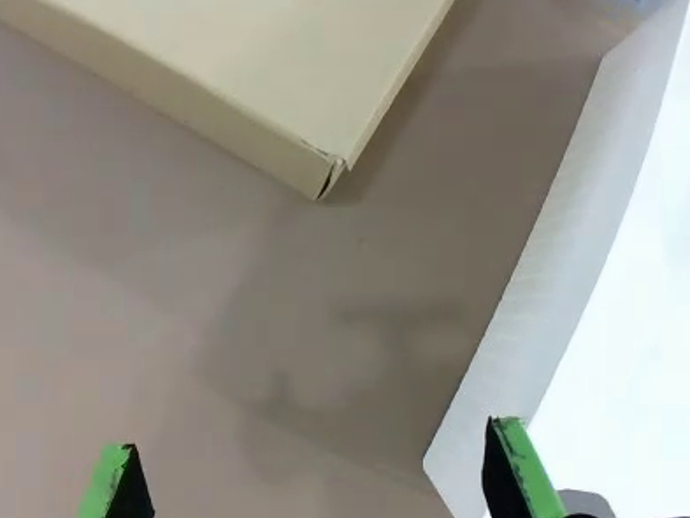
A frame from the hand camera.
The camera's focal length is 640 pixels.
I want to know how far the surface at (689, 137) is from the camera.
The surface at (689, 137) sits about 41.7 cm away.
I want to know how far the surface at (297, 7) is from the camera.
The surface at (297, 7) sits about 27.6 cm away.
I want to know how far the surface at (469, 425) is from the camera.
The surface at (469, 425) sits about 34.1 cm away.
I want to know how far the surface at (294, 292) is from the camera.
The surface at (294, 292) sits about 39.0 cm away.
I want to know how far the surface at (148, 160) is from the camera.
The surface at (148, 160) sits about 38.3 cm away.
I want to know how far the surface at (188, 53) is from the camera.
The surface at (188, 53) sits about 27.0 cm away.
